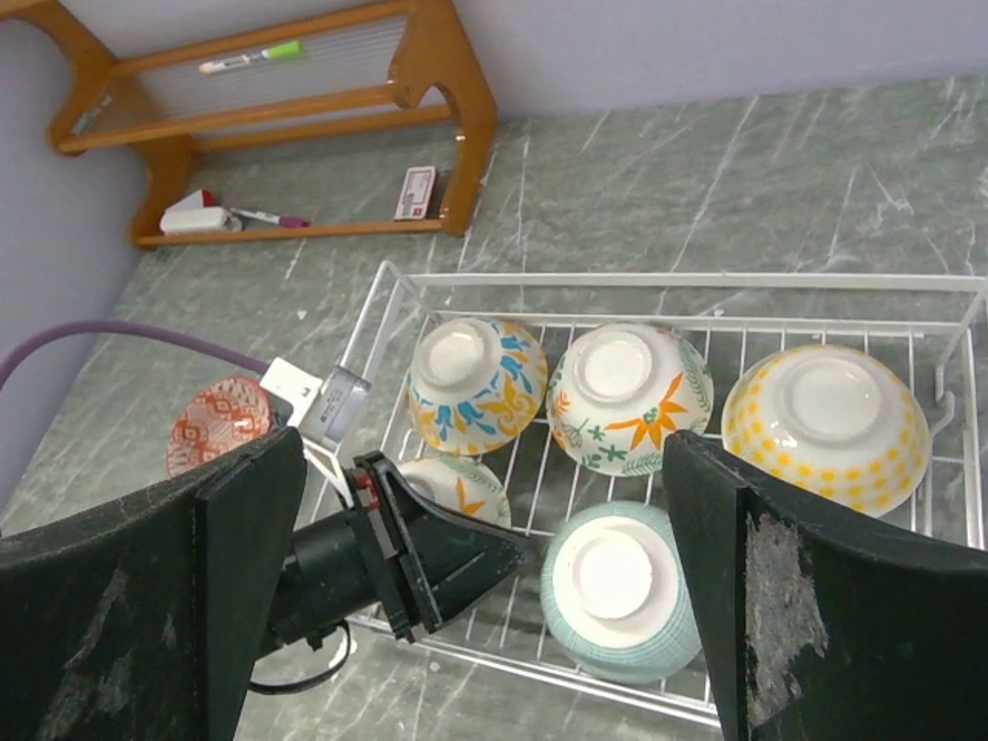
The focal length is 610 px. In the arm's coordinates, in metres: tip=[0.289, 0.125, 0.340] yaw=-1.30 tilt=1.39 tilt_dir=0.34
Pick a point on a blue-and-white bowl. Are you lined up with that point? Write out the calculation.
Blue-and-white bowl: pixel (615, 598)
Where the gripper would land, going straight down: (641, 581)
Error right in the image ≈ -0.016 m
Error up in the image ≈ -0.008 m
Image right, in the arm's axes = (cos(yaw), sin(yaw)) = (cos(-1.30), sin(-1.30)) = (0.267, -0.964)
Image up, in the arm's axes = (-sin(yaw), cos(yaw)) = (0.964, 0.267)
Move = error right × image right + error up × image up = -0.016 × (0.267, -0.964) + (-0.008) × (0.964, 0.267) = (-0.012, 0.013) m
New position = tip + move = (0.289, 0.125) + (-0.012, 0.013) = (0.277, 0.138) m
Distance to move = √((-0.012)² + 0.013²) = 0.018 m
Lined up (within 0.02 m)? 0.018 < 0.02, so yes
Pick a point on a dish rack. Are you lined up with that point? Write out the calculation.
Dish rack: pixel (502, 633)
Where the gripper would land, going straight down: (641, 581)
Error right in the image ≈ -0.119 m
Error up in the image ≈ -0.016 m
Image right, in the arm's axes = (cos(yaw), sin(yaw)) = (cos(-1.30), sin(-1.30)) = (0.267, -0.964)
Image up, in the arm's axes = (-sin(yaw), cos(yaw)) = (0.964, 0.267)
Move = error right × image right + error up × image up = -0.119 × (0.267, -0.964) + (-0.016) × (0.964, 0.267) = (-0.047, 0.110) m
New position = tip + move = (0.289, 0.125) + (-0.047, 0.110) = (0.242, 0.235) m
Distance to move = √((-0.047)² + 0.110²) = 0.120 m
Lined up (within 0.02 m)? 0.120 ≥ 0.02, so no
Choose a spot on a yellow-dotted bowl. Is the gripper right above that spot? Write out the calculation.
Yellow-dotted bowl: pixel (818, 416)
Where the gripper would land, going straight down: (641, 581)
Error right in the image ≈ 0.111 m
Error up in the image ≈ 0.085 m
Image right, in the arm's axes = (cos(yaw), sin(yaw)) = (cos(-1.30), sin(-1.30)) = (0.267, -0.964)
Image up, in the arm's axes = (-sin(yaw), cos(yaw)) = (0.964, 0.267)
Move = error right × image right + error up × image up = 0.111 × (0.267, -0.964) + 0.085 × (0.964, 0.267) = (0.112, -0.084) m
New position = tip + move = (0.289, 0.125) + (0.112, -0.084) = (0.401, 0.041) m
Distance to move = √(0.112² + (-0.084)²) = 0.140 m
Lined up (within 0.02 m)? 0.140 ≥ 0.02, so no
